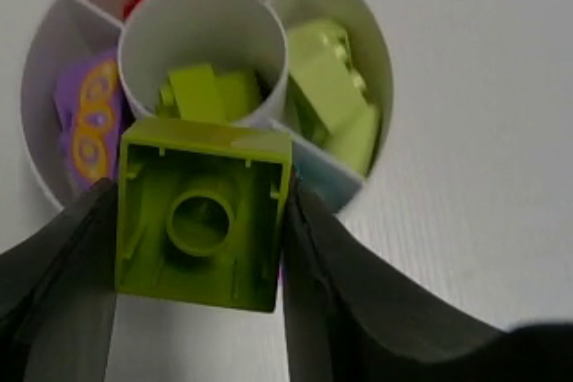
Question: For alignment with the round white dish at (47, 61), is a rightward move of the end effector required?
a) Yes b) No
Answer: b

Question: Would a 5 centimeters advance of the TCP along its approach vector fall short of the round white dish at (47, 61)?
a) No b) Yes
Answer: b

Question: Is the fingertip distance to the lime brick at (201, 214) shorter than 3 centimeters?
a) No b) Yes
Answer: b

